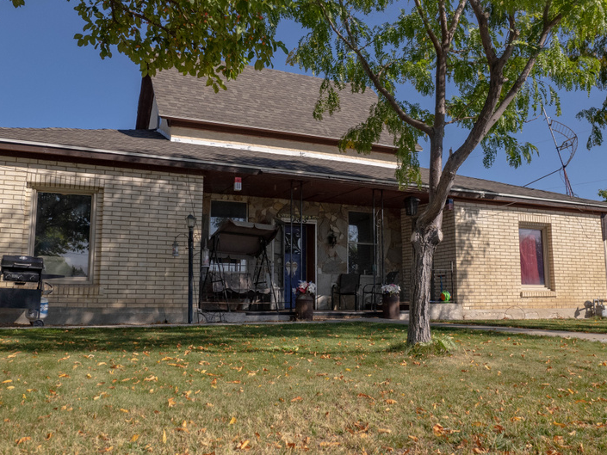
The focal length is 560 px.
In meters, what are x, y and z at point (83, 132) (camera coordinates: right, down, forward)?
(-4.72, -2.04, 12.09)

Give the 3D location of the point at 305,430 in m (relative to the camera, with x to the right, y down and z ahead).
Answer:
(0.01, 1.35, 3.78)

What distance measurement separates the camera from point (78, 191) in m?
10.8

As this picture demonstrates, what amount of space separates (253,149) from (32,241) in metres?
5.85

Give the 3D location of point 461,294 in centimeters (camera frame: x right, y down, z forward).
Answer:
(390, 165, 1379)

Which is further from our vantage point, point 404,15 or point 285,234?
point 285,234

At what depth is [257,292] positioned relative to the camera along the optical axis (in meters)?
12.6

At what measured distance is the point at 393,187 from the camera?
12.6 metres

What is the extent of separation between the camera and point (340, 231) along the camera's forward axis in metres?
15.1

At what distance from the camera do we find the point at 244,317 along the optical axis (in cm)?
1139

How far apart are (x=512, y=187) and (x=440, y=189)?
404 inches

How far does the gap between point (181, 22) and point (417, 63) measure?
3633 millimetres

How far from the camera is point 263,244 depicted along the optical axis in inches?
507

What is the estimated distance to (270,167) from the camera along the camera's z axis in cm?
1174

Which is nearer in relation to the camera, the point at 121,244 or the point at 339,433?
the point at 339,433

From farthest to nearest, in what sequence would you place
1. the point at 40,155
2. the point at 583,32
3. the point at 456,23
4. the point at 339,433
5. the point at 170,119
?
the point at 170,119 > the point at 40,155 > the point at 456,23 > the point at 583,32 > the point at 339,433

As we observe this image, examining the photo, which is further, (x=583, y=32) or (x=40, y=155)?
(x=40, y=155)

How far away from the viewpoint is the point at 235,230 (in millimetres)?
11801

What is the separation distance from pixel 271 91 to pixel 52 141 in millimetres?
8407

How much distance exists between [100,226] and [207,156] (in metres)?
2.58

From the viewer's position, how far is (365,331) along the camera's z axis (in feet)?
30.0

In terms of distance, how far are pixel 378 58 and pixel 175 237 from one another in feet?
17.4

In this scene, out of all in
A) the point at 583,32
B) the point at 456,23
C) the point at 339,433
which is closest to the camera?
the point at 339,433
